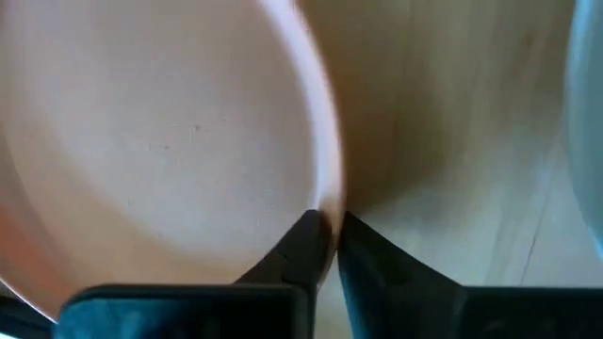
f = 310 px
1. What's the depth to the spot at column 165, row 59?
~11.0 centimeters
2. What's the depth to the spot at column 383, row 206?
~10.5 centimeters
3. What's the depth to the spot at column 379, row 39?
~8.8 centimeters
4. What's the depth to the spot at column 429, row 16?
~8.3 centimeters
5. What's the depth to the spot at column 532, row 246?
~9.6 centimeters
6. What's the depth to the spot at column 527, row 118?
~8.5 centimeters
